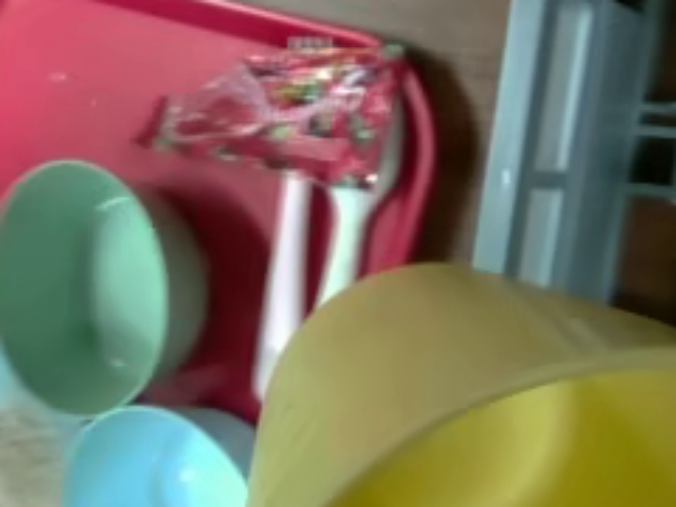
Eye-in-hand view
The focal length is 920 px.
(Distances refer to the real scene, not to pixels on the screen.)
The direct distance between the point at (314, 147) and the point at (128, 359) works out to 15 centimetres.
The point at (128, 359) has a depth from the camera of 45 centimetres.
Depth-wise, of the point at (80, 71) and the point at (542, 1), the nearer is the point at (542, 1).
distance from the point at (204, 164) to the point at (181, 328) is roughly 8 centimetres
